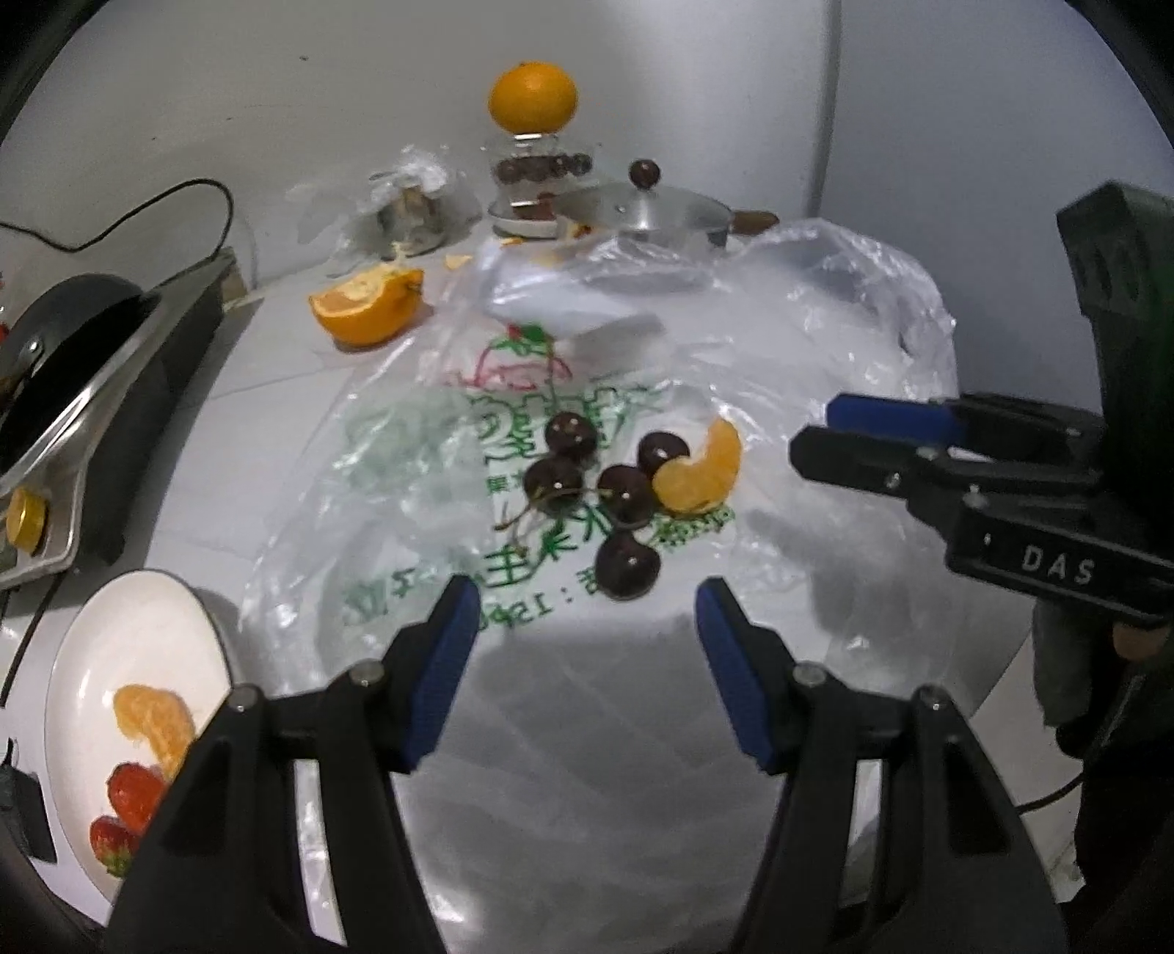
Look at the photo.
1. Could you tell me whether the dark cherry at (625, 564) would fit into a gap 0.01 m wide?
Nope
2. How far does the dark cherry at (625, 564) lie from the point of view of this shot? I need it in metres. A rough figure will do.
0.17 m
